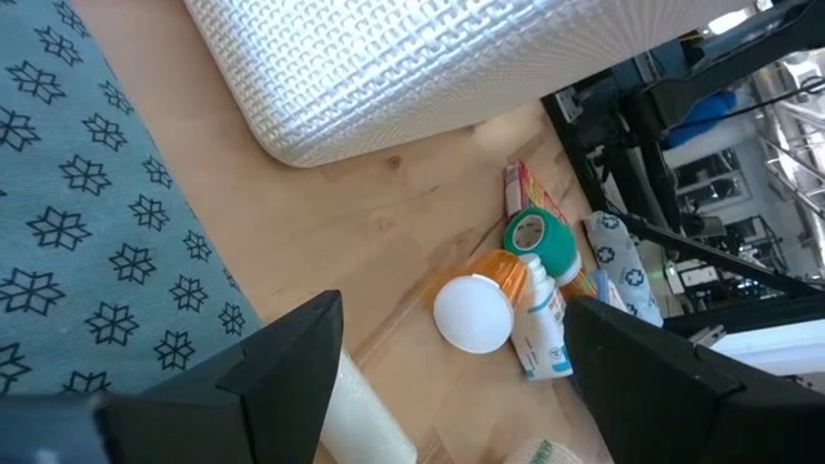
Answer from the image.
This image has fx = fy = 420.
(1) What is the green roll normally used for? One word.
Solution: Taping
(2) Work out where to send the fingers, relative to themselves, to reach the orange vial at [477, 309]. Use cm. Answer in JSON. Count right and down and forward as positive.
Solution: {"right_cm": 1.9, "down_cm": 4.6, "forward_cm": 7.9}
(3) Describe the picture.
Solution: A gripper is over a wooden surface with bottles, a roll of tape, a silvery textured object and snowflake-patterned fabric, with a cluttered room in the background.
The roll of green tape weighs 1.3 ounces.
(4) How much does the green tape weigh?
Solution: 1.3 ounces
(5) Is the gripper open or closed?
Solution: The gripper is open.
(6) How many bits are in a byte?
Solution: Eight bits
